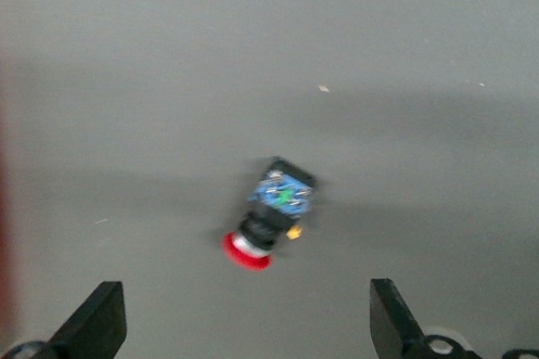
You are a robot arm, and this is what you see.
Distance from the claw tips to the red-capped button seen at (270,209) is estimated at 0.126 m.
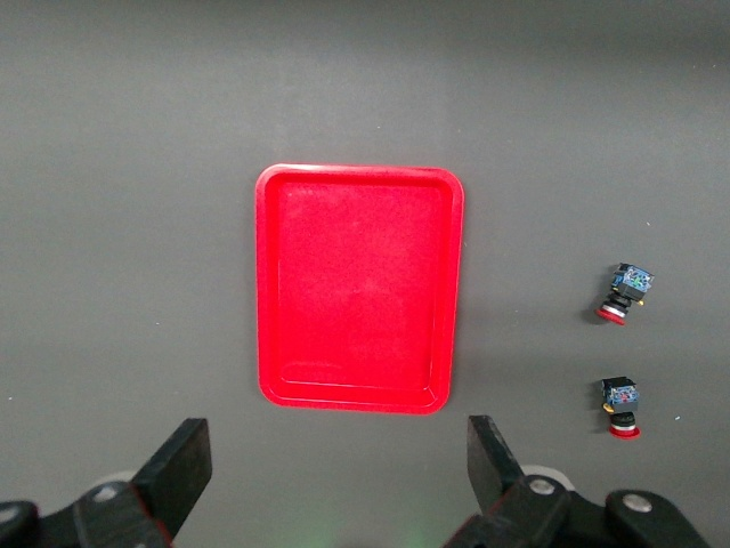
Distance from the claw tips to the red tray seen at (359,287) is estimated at 0.449 m.
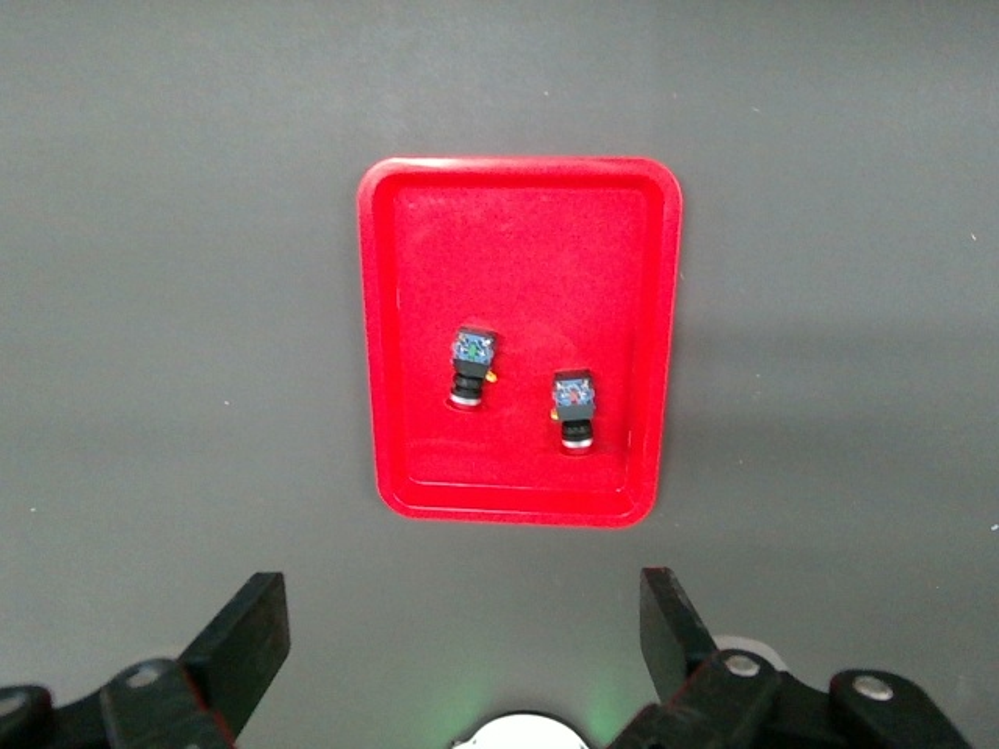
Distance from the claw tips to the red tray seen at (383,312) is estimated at 0.402 m.
